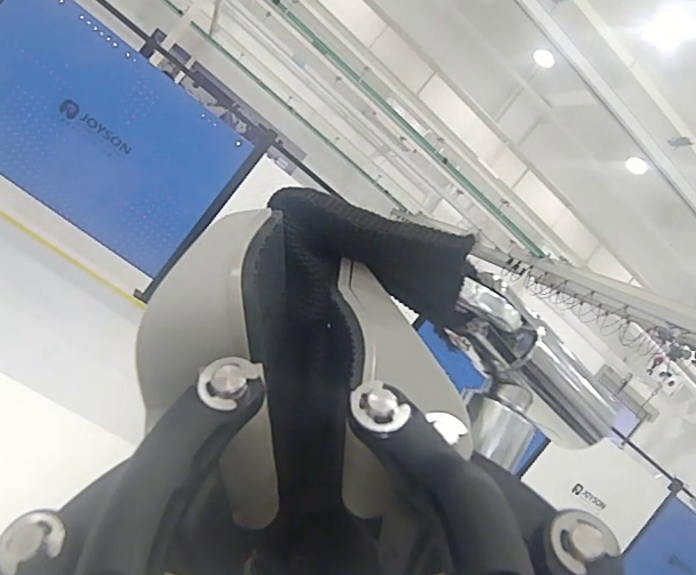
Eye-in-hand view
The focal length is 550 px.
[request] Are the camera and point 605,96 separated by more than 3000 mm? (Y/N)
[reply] Y
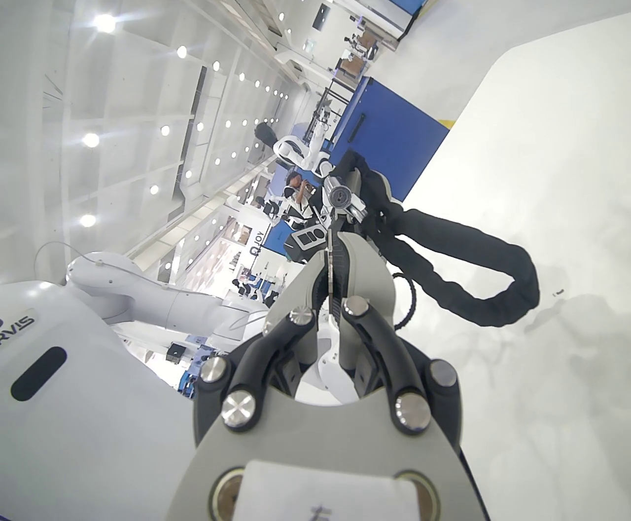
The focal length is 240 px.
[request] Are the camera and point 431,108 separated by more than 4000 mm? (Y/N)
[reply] N
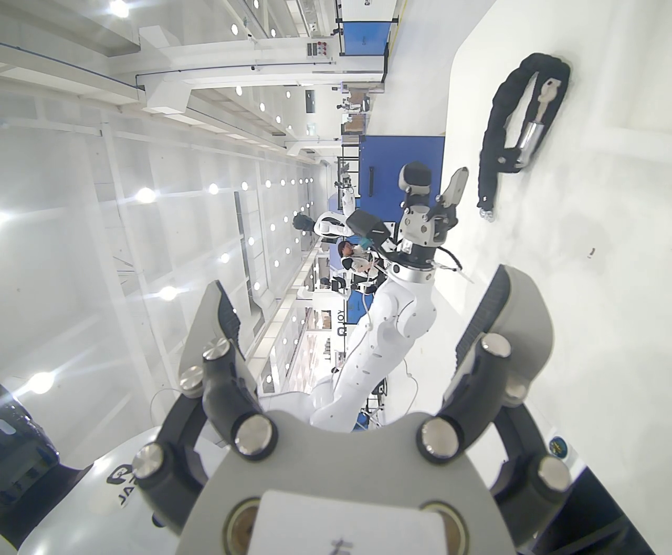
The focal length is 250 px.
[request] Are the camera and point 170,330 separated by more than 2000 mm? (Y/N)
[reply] Y
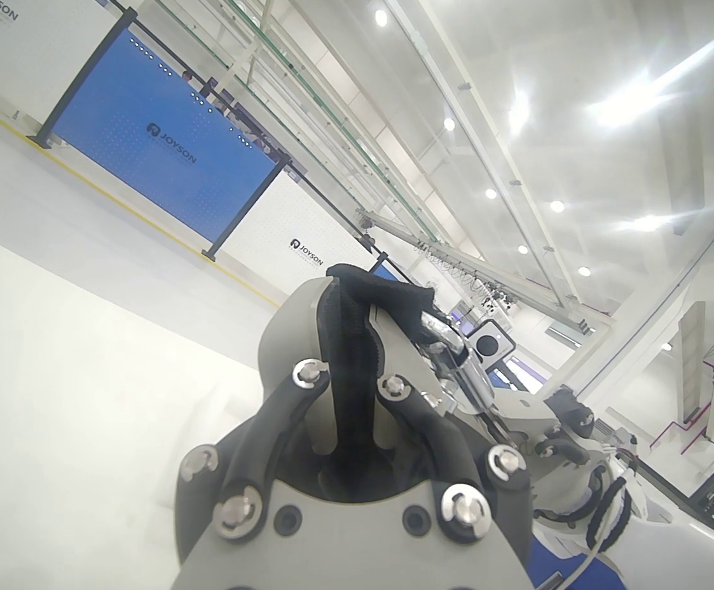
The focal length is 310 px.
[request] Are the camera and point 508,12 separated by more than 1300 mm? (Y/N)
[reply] Y
